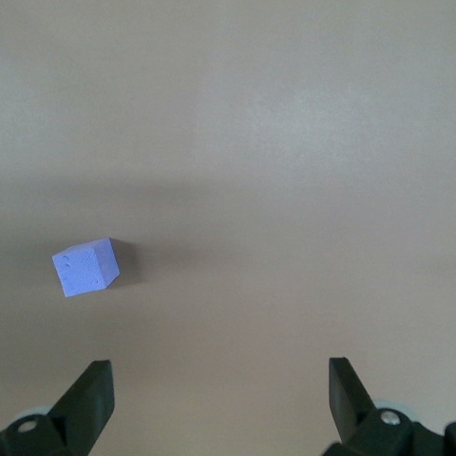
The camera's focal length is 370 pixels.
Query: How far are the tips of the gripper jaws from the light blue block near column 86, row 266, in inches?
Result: 15 inches
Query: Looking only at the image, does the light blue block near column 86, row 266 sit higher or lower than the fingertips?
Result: higher
